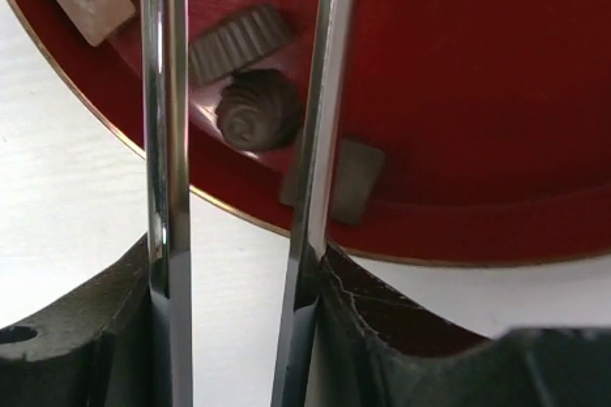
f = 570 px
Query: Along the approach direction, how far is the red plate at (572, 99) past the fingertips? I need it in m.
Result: 0.043
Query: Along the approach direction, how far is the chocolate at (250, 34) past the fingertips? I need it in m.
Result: 0.054
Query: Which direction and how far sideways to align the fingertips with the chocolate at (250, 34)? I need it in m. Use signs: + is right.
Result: 0.004
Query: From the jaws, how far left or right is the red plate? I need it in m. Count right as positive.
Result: 0.103
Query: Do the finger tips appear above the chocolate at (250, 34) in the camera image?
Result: no
